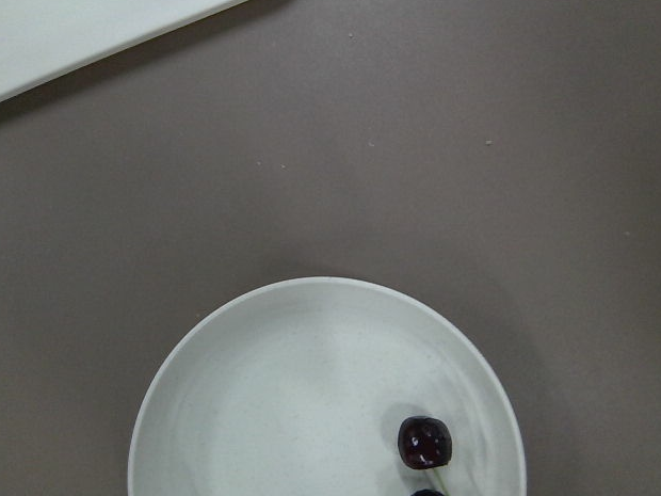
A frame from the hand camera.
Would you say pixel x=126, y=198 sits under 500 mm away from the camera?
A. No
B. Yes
B. Yes
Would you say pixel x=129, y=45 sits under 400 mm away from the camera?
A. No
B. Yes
B. Yes
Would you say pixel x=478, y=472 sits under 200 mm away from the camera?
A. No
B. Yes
A. No
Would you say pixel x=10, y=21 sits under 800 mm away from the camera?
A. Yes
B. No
A. Yes
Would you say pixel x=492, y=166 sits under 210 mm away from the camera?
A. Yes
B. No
B. No
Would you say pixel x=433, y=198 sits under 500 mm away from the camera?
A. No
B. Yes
B. Yes
